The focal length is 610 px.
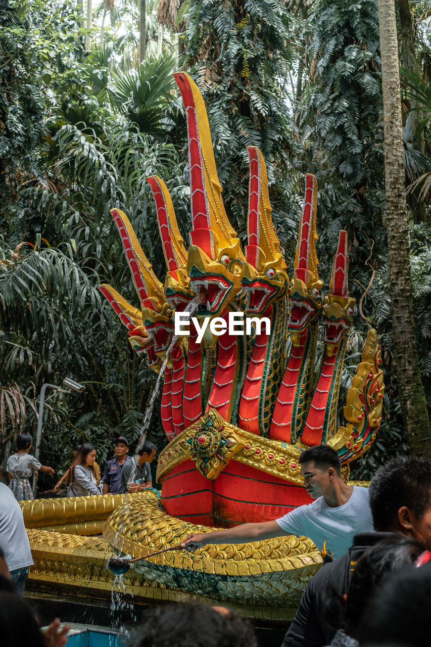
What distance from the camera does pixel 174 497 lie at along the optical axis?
5.47 metres

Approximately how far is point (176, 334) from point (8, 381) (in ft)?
16.3

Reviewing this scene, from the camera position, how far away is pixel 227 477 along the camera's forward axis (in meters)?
5.14

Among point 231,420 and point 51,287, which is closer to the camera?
point 231,420

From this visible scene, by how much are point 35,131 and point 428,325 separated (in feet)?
25.9

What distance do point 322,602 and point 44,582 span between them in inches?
173

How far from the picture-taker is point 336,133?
11.0 metres

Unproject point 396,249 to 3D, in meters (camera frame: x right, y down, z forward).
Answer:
(2.03, -0.83, 6.89)

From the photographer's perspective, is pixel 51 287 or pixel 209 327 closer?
pixel 209 327

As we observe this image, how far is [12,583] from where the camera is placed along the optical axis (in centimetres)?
139

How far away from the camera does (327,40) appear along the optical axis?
11.2m

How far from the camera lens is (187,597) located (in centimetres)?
472

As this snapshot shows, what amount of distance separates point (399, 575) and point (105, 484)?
6882mm

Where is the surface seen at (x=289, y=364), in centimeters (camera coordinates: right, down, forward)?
(66, 36, 546)

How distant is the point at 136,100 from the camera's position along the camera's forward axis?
12.3m

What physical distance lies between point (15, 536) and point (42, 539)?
273 centimetres

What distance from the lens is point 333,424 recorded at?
550 centimetres

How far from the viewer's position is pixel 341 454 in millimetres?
5348

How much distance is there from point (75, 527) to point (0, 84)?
27.9 ft

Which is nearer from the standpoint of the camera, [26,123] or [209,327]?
[209,327]

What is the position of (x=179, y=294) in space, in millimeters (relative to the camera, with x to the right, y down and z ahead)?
(-313, -245, 5281)

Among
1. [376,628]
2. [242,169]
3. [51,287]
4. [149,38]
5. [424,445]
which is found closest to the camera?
[376,628]

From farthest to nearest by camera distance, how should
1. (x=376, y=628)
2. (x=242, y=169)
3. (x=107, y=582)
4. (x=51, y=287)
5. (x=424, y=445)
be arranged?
(x=242, y=169) > (x=51, y=287) > (x=424, y=445) > (x=107, y=582) > (x=376, y=628)
